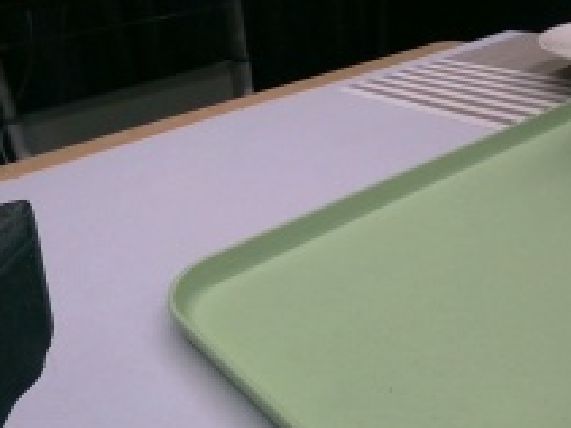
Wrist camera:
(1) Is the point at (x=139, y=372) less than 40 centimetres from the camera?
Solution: yes
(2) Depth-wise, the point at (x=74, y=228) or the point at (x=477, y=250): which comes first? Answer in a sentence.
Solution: Out of the point at (x=74, y=228) and the point at (x=477, y=250), closest to the camera is the point at (x=477, y=250).
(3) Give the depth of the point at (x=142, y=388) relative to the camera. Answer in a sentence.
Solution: Seen from the camera, the point at (x=142, y=388) lies at a depth of 22.7 centimetres.
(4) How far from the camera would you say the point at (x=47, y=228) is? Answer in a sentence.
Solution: In camera coordinates, the point at (x=47, y=228) has a depth of 36.2 centimetres.
